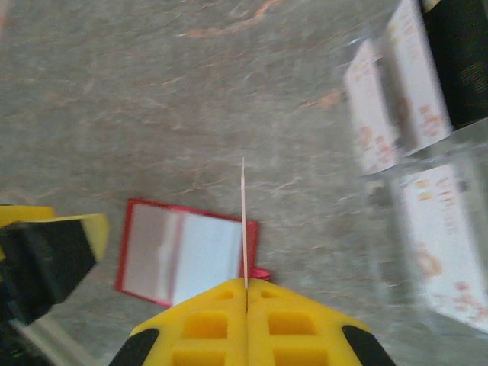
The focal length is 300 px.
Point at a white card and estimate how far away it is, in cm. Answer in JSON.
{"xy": [443, 243], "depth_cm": 16.8}
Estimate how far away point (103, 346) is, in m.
0.345
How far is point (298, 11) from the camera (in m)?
0.269
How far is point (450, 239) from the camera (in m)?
0.162
